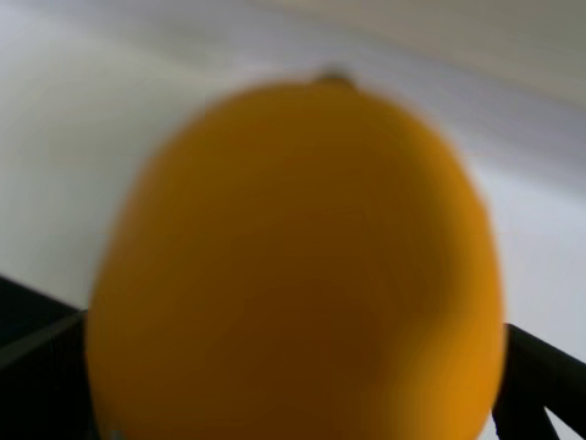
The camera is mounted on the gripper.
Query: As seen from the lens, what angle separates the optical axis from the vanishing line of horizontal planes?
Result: 68°.
